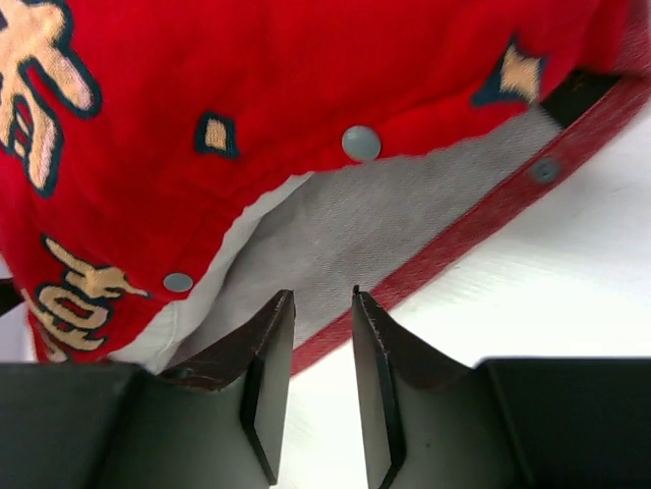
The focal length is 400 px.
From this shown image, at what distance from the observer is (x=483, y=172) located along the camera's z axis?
0.205 meters

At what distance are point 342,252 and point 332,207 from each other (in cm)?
3.1

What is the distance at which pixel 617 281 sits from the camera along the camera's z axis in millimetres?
171

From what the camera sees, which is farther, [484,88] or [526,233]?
[526,233]

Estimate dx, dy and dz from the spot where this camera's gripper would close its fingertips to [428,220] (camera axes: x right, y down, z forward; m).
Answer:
(0.060, -0.033, 0.076)

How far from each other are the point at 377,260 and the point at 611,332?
121 mm

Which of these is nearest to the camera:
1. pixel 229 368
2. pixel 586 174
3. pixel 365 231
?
pixel 229 368

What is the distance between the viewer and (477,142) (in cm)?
20.7

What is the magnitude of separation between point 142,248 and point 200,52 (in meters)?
0.090

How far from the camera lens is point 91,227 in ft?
0.563

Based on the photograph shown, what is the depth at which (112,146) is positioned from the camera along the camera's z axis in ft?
0.491

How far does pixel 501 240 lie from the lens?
20.1 centimetres

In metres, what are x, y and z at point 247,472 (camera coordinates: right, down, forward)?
(-0.013, 0.041, 0.071)

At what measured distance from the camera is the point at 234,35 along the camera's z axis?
128mm

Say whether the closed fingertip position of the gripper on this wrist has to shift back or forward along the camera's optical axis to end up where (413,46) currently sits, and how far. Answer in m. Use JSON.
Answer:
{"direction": "back", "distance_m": 0.028}

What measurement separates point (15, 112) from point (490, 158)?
211 mm

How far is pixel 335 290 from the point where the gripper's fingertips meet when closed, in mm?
121

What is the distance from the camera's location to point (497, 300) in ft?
0.666

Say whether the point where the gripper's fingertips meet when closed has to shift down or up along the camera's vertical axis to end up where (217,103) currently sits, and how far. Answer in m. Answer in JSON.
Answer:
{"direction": "up", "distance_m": 0.070}

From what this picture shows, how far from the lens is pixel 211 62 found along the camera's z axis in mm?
133

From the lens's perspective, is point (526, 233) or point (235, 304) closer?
point (526, 233)

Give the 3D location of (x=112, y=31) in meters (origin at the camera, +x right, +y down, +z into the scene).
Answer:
(-0.069, -0.070, 0.131)

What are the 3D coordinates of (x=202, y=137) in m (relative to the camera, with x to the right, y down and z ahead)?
(-0.044, -0.039, 0.148)

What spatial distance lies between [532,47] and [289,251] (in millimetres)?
205

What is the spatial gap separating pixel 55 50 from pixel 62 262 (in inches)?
3.83

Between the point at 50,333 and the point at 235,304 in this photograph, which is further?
the point at 235,304

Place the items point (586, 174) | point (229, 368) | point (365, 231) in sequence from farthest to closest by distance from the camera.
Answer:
point (365, 231) → point (586, 174) → point (229, 368)
